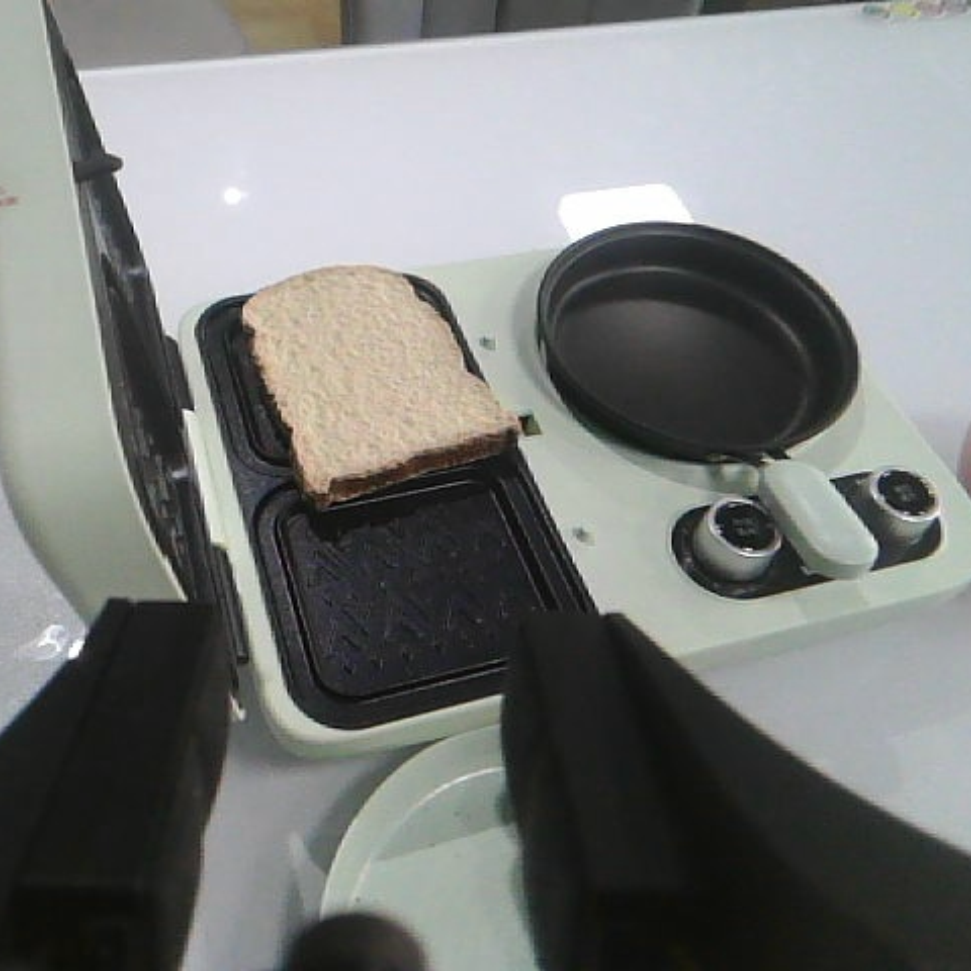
* **object width the bread at pixel (381, 405):** 0.099 m
* **the bread at pixel (381, 405) range from camera:** 0.468 m
